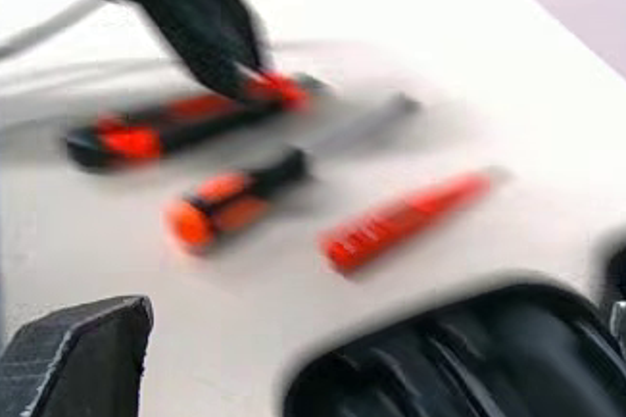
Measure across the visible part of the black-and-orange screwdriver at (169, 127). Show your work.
Physical span ≈ 14.7 cm
Edges: (70, 154), (319, 89)
Apparent span = √((319 - 70)² + (154 - 89)²) = 257 px
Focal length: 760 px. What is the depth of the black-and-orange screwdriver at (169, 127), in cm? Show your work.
Distance = focal length × physical span / apparent span = 760 × 14.7 / 257 = 43.5 cm
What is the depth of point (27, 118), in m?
0.439
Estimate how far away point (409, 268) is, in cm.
35.0
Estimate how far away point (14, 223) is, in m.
0.382
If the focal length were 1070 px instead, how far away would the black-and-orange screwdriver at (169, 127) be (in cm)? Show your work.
Distance = focal length × physical span / apparent span = 1070 × 14.7 / 257 = 61.2 cm
